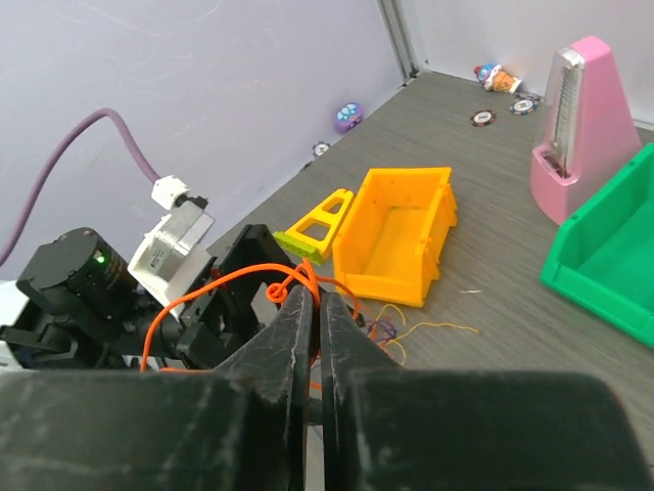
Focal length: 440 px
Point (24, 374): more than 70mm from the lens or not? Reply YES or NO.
NO
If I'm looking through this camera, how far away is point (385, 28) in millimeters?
874mm
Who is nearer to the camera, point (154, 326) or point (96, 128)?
point (154, 326)
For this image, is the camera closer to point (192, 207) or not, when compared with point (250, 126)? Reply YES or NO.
YES
